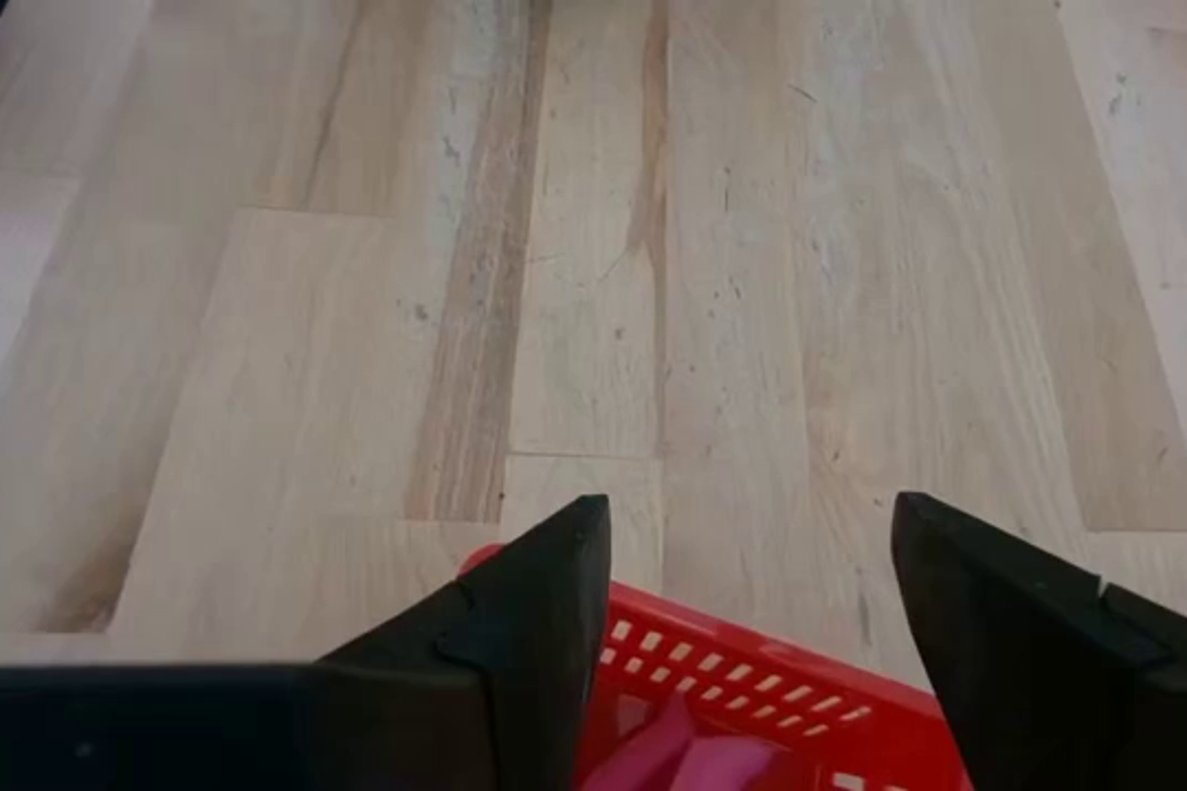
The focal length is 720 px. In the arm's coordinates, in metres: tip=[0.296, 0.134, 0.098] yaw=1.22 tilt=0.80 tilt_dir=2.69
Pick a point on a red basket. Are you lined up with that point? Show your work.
Red basket: at (858, 726)
Going straight down, the gripper lands at: (680, 615)
Error right in the image ≈ 0.036 m
Error up in the image ≈ -0.029 m
Image right, in the arm's axes = (cos(yaw), sin(yaw)) = (cos(1.22), sin(1.22)) = (0.344, 0.939)
Image up, in the arm's axes = (-sin(yaw), cos(yaw)) = (-0.939, 0.344)
Move = error right × image right + error up × image up = 0.036 × (0.344, 0.939) + (-0.029) × (-0.939, 0.344) = (0.040, 0.024) m
Goal = tip + move = (0.296, 0.134) + (0.040, 0.024) = (0.336, 0.158) m
Length of the move = √(0.040² + 0.024²) = 0.047 m
Lined up (within 0.02 m)? 0.047 ≥ 0.02, so no
